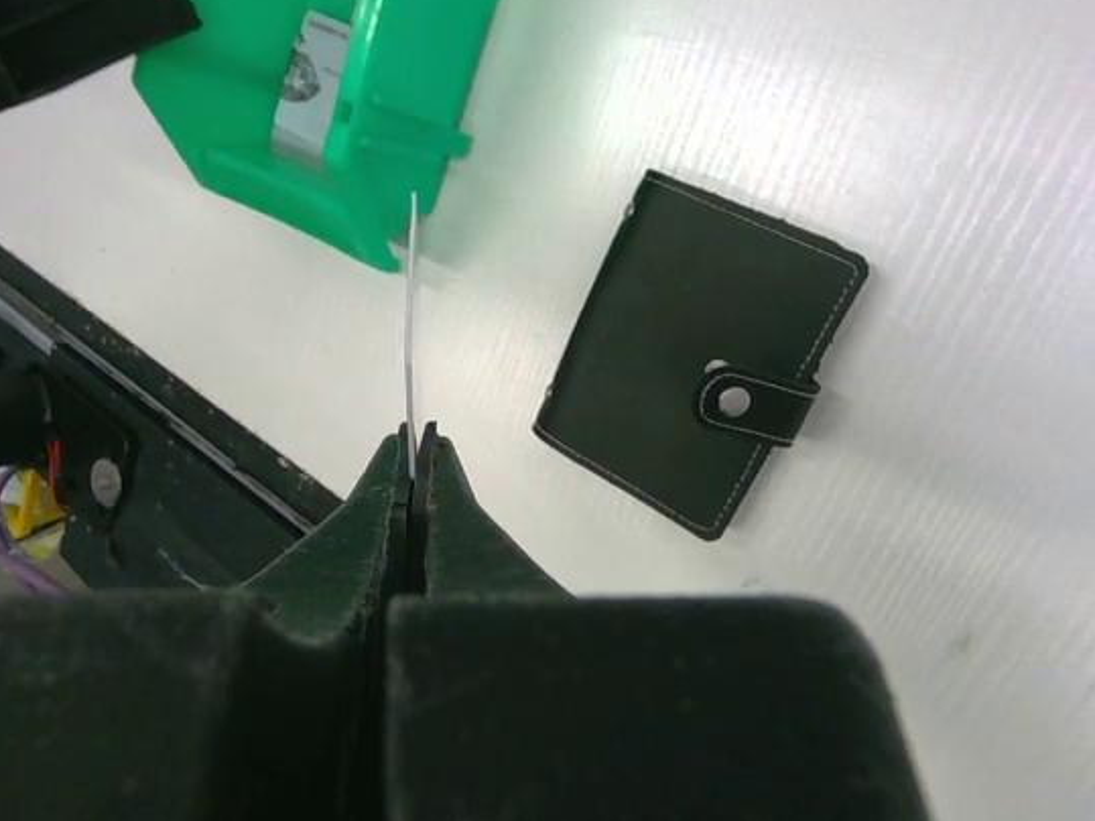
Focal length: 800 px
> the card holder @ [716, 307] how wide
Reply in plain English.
The breadth of the card holder @ [716, 307] is about 0.08m.
